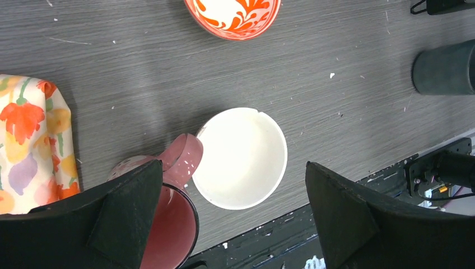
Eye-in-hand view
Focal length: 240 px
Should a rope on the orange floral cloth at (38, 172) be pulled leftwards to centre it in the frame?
no

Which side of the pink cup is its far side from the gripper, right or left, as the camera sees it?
left

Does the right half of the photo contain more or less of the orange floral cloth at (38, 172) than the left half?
less

